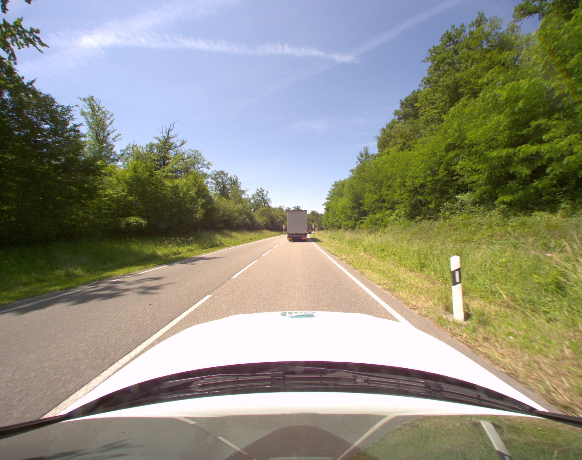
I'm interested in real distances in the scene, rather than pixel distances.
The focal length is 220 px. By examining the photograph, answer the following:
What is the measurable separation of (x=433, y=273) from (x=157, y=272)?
9569 millimetres

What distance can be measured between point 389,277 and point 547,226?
589 cm

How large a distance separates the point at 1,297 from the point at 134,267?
4136mm

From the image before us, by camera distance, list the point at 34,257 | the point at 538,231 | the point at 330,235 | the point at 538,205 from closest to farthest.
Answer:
1. the point at 538,231
2. the point at 538,205
3. the point at 34,257
4. the point at 330,235

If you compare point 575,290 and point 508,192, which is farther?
point 508,192

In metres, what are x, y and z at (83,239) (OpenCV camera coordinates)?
(-13.63, 0.66, 14.01)

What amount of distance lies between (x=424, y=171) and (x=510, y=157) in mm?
5463

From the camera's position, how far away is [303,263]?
9701 millimetres

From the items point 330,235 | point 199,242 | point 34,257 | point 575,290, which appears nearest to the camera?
point 575,290

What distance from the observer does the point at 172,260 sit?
1167 cm

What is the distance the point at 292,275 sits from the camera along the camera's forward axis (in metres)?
7.26

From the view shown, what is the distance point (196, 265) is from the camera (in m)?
10.1

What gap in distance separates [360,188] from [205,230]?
22.5m

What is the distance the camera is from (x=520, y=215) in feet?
30.0

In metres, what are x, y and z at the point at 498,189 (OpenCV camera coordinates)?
(9.99, -1.92, 10.69)

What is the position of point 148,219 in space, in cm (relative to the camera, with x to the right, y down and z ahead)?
(-1243, -79, 1851)

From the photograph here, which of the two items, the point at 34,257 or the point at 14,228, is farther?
the point at 14,228

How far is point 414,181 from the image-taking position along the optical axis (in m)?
15.3

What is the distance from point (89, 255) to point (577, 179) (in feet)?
72.1

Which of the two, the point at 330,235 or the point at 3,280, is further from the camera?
the point at 330,235

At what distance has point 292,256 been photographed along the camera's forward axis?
12.4m

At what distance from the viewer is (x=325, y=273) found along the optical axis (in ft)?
24.7

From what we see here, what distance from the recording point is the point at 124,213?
17189 mm
